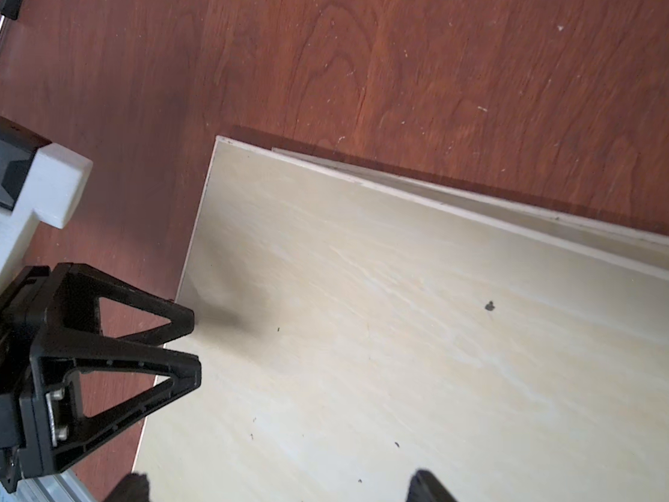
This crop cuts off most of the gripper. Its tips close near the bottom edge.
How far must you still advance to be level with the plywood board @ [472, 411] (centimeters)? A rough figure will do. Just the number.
8
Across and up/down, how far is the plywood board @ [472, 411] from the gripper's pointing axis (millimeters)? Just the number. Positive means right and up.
(+87, -51)
